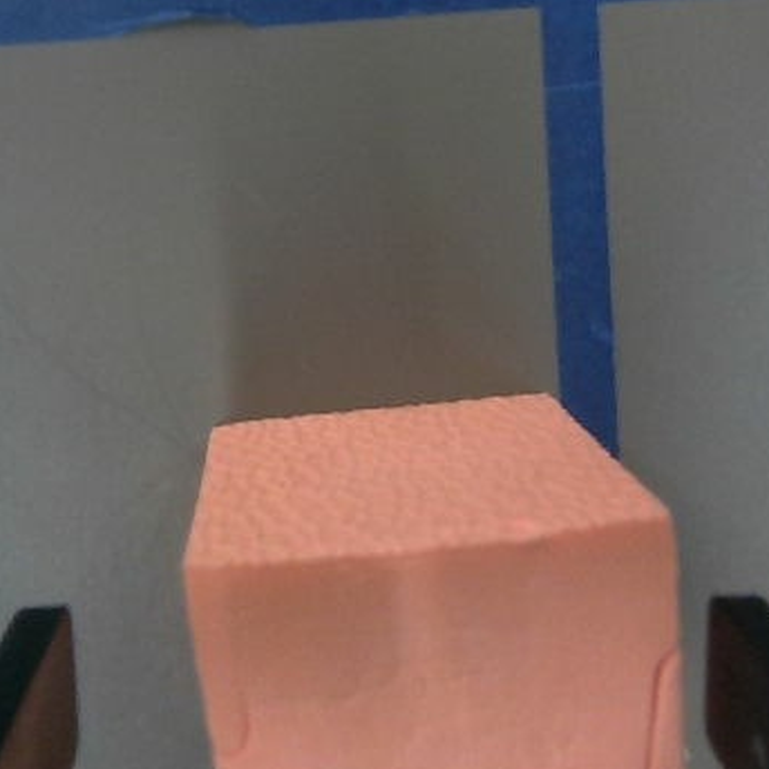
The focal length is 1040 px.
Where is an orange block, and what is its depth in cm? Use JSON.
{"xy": [432, 595], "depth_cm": 12.1}
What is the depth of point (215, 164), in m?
0.18
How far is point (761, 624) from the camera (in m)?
0.13
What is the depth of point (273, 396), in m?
0.18
